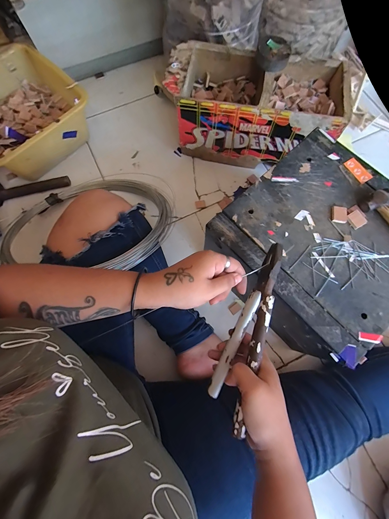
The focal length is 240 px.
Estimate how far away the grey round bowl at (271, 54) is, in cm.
43.9
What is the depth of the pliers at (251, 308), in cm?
29.7
